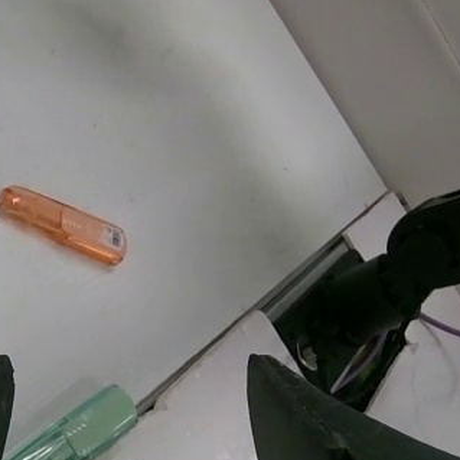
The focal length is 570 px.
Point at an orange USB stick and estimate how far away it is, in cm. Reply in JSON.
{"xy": [68, 225], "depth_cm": 33.5}
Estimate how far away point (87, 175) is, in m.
0.380
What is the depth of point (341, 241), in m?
0.583
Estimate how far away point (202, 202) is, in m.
0.454
